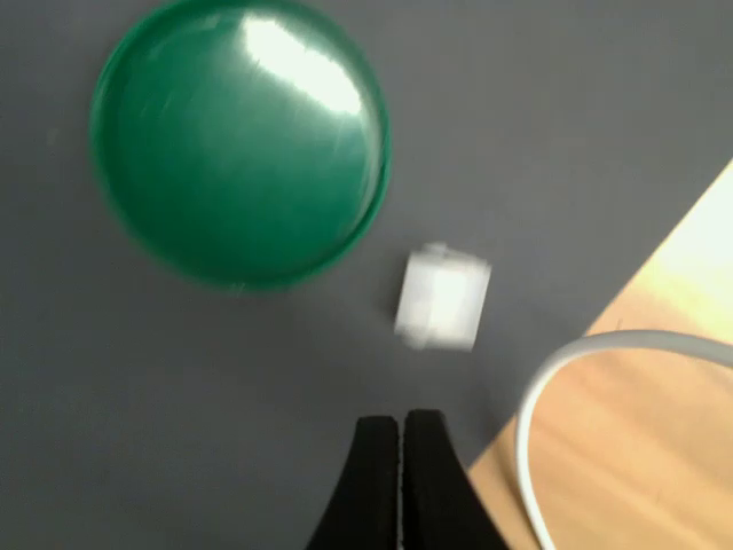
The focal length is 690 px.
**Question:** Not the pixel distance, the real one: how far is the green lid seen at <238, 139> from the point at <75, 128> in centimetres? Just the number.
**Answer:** 5

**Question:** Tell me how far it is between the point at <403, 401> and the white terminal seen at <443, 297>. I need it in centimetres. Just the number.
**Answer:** 4

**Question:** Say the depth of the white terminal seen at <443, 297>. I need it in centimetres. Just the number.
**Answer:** 21

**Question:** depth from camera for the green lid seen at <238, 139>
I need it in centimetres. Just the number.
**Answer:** 21

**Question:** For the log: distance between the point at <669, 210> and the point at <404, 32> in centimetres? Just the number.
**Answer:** 10

